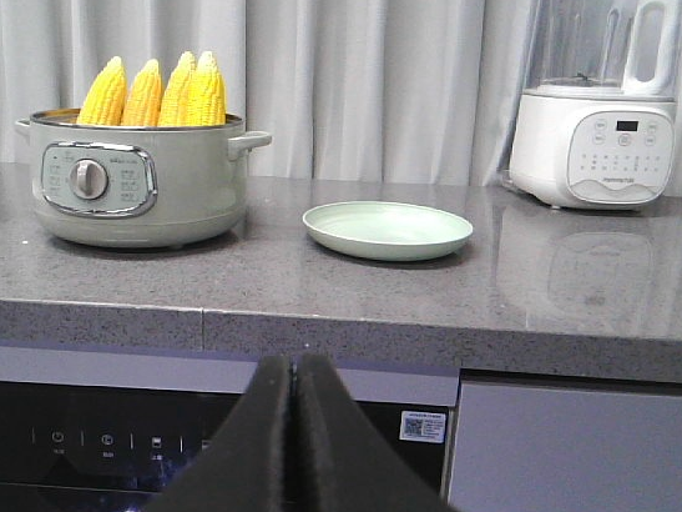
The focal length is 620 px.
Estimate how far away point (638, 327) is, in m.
0.529
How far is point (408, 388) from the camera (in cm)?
55.4
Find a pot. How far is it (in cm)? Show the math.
Location: (112, 185)
Edges: (33, 175), (246, 184)
Apparent size = sqrt((246 - 33)^2 + (184 - 175)^2) = 213 px
True size ≈ 22.8 cm
Distance from the camera = focal length * true size / apparent size = 620 * 22.8 / 213 = 66.4 cm
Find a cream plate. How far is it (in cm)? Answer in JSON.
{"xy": [389, 231], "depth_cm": 76.9}
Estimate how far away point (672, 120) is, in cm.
89.9
